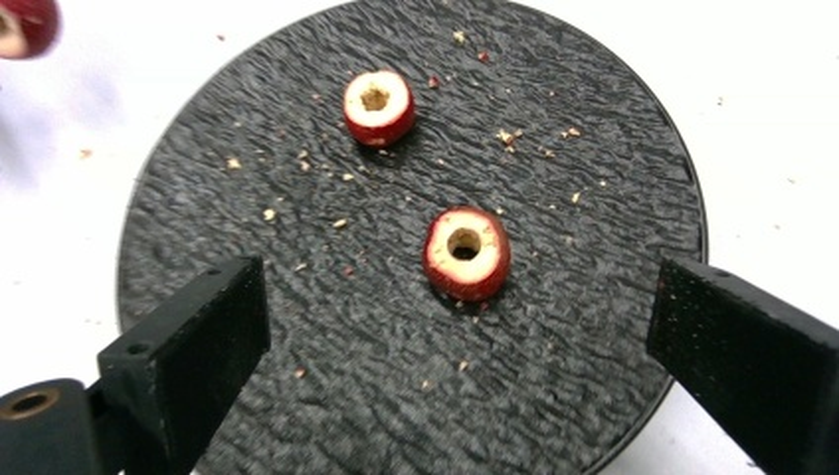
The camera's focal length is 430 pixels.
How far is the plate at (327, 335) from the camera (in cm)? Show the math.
Physical size ≈ 20.6 cm
Edges: (123, 237), (707, 237)
Apparent size = 707 - 123 = 584 px
Distance = focal length × physical size / apparent size = 430 × 20.6 / 584 = 15.2 cm
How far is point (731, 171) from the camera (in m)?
0.165
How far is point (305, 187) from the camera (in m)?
0.177
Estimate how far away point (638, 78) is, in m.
0.158
